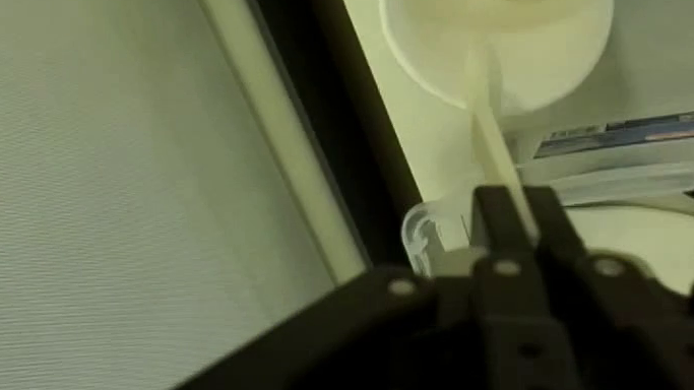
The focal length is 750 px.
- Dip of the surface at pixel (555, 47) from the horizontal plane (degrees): 86
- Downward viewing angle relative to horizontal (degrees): 52
